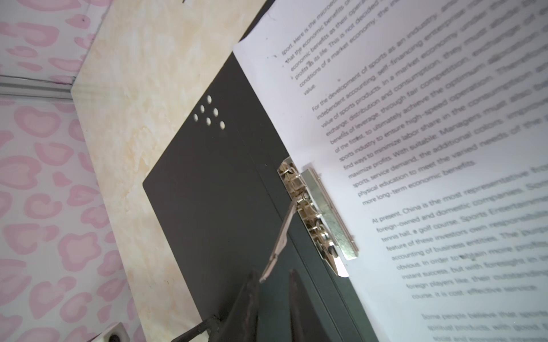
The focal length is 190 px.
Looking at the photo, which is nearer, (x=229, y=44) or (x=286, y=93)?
(x=286, y=93)

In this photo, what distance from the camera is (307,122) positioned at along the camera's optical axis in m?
0.147

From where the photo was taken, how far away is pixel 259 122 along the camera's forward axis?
0.171m

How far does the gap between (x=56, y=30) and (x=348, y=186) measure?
0.539 meters

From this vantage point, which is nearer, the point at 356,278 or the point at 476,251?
the point at 476,251

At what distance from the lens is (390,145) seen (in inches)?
4.70

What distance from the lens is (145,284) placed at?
16.65 inches

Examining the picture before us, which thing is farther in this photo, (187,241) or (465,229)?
(187,241)

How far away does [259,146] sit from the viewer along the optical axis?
175 mm

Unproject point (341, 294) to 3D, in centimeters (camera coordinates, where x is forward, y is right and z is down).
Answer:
(15.7, 5.7, 9.4)

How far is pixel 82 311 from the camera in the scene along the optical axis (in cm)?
47.8

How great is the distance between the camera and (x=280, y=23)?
0.145 metres

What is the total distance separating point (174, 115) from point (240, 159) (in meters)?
0.118

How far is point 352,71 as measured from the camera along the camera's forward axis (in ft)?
0.407

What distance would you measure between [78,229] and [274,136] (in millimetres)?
622

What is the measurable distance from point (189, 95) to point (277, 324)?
0.849 ft

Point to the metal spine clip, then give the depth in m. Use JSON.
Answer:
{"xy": [320, 216], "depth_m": 0.155}

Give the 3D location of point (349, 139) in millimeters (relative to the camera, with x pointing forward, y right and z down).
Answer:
(132, 54, -21)
